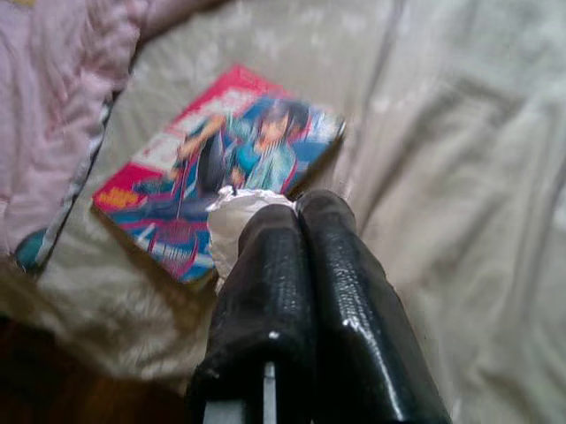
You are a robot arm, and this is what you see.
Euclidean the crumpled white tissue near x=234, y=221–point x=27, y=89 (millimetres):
360
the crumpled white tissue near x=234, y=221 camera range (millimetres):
115
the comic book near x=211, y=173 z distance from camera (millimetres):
323
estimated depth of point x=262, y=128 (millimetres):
343
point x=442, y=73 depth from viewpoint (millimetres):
369
